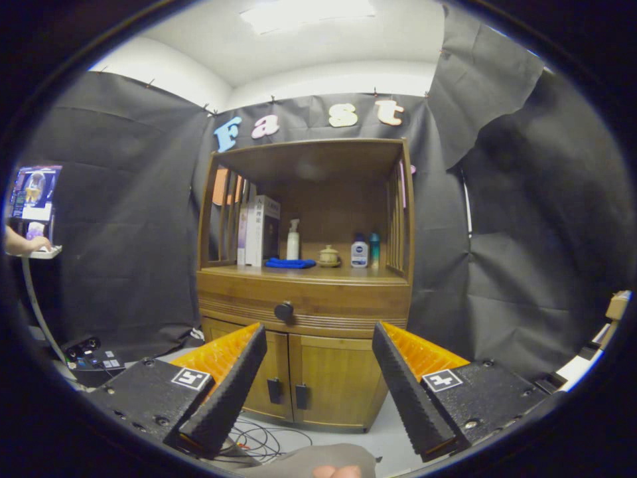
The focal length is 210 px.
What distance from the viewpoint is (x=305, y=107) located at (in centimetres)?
126.0

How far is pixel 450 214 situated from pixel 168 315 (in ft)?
5.886

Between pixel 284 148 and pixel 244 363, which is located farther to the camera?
pixel 284 148

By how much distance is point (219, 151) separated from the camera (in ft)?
4.282

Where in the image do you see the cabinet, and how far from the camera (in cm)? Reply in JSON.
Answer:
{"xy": [306, 345], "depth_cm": 44.7}

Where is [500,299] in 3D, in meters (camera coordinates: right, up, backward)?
(0.718, -0.270, -0.573)

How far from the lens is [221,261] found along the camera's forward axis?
63.6 centimetres

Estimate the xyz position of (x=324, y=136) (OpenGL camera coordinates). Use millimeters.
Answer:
(35, 743, -1206)

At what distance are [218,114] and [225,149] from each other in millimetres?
595

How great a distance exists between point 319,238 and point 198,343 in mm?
1191

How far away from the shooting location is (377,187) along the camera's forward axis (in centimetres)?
79.4

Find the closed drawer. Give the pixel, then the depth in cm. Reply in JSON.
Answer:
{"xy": [319, 307], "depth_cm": 45.0}

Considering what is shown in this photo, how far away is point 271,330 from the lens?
0.467 m

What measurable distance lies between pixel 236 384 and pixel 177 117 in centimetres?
177.6

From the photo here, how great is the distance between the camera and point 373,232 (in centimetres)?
78.6

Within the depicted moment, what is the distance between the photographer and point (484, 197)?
0.751 m

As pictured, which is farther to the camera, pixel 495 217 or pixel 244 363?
pixel 495 217

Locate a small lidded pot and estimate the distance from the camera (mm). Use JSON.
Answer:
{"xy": [328, 256], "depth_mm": 735}

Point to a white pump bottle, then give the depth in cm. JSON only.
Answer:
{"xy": [292, 240], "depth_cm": 79.2}

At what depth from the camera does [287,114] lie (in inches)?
50.49

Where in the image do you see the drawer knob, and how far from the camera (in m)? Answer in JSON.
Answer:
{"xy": [284, 311], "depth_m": 0.424}

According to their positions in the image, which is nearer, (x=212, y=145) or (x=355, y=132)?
(x=355, y=132)
